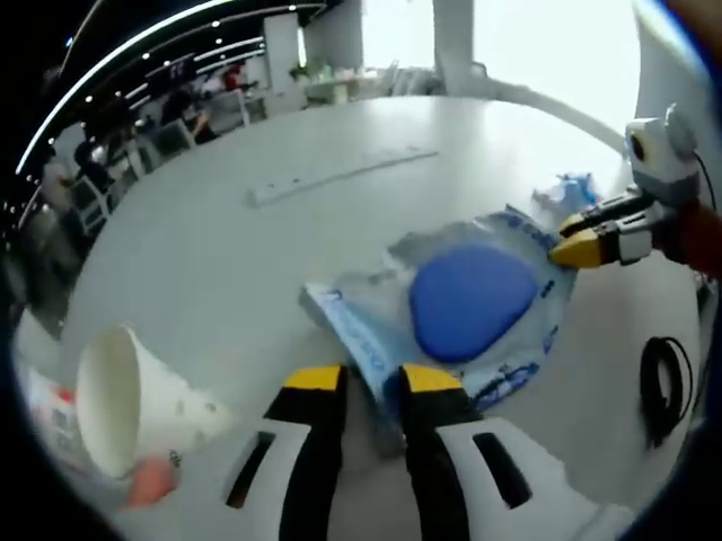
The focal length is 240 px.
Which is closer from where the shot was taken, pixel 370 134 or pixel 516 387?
pixel 516 387

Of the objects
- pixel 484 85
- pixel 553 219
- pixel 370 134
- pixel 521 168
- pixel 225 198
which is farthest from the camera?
pixel 484 85

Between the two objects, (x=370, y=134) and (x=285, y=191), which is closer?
(x=285, y=191)

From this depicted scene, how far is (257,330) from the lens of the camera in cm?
14.9

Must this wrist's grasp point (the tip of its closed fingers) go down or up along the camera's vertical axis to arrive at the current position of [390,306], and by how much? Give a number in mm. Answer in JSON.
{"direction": "up", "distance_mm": 24}

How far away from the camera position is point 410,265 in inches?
6.69

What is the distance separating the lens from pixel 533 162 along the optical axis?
1.142 feet

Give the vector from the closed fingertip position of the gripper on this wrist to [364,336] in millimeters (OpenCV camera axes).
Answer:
(-1, -12, 1)

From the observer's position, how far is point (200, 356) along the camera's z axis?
0.132m

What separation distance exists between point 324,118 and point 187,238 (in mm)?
504

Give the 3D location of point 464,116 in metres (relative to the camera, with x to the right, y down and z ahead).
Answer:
(0.281, -0.445, 0.583)

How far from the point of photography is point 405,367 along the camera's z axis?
102mm

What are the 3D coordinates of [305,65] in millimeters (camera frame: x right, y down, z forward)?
(-891, -2690, 2327)

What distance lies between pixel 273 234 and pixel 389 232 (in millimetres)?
112

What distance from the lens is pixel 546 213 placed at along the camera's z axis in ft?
0.770

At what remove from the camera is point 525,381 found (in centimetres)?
11.3

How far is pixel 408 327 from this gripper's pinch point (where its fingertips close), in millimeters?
32

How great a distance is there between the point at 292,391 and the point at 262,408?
0.183 feet

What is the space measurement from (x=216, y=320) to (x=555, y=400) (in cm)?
24.8

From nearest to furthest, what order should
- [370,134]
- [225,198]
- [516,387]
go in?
[516,387], [225,198], [370,134]

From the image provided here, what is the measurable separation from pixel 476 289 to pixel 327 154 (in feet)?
1.026

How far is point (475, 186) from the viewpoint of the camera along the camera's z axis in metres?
0.272

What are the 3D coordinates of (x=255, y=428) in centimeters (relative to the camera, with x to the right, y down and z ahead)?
(-3.8, 5.4, 5.8)

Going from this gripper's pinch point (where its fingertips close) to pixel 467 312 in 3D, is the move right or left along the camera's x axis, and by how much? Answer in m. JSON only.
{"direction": "right", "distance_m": 0.063}

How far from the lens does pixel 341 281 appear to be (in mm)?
168

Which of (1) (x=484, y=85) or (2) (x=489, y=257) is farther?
(1) (x=484, y=85)

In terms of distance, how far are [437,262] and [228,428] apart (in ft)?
0.591
